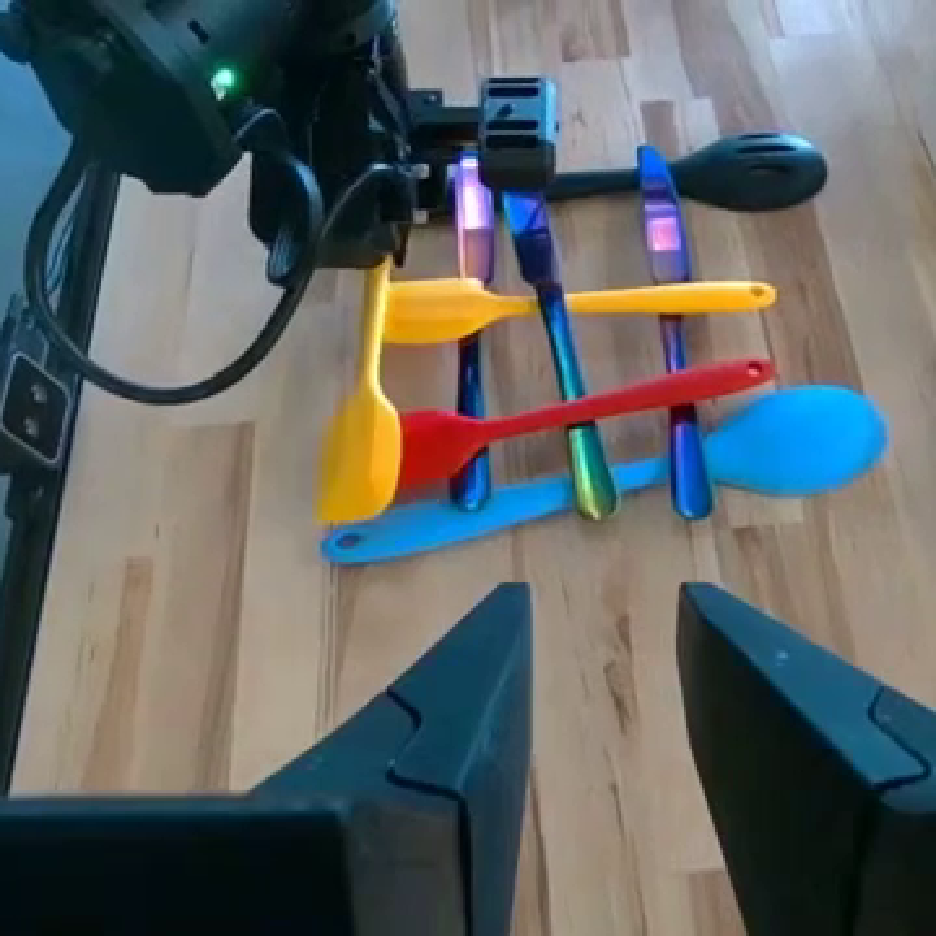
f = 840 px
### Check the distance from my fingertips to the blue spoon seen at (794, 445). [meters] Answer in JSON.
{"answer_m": 0.318}

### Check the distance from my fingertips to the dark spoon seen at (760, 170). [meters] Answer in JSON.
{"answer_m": 0.422}

